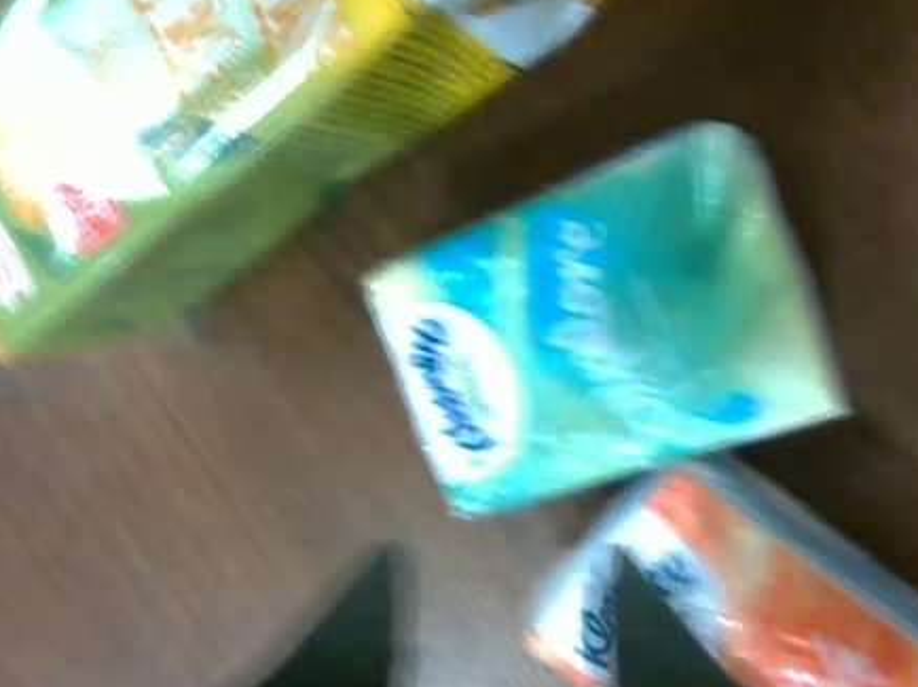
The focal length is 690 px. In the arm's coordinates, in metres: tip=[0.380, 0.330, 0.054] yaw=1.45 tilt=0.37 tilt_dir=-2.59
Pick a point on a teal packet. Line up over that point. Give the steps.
Teal packet: pixel (601, 330)
Spot straight below the gripper: (542, 487)
Gap right in the picture: about 0.010 m
Gap up in the picture: about 0.030 m
Picture right, in the arm's axes = (cos(yaw), sin(yaw)) = (cos(1.45), sin(1.45)) = (0.121, 0.993)
Picture up, in the arm's axes = (-sin(yaw), cos(yaw)) = (-0.993, 0.121)
Move = gap right * picture right + gap up * picture up = 0.010 * (0.121, 0.993) + 0.030 * (-0.993, 0.121) = (-0.029, 0.014) m
Target = tip + move = (0.380, 0.330) + (-0.029, 0.014) = (0.351, 0.344) m
Length of the move = sqrt((-0.029)^2 + 0.014^2) = 0.032 m
Already lined up (within 0.02 m)? 0.032 >= 0.02, so no
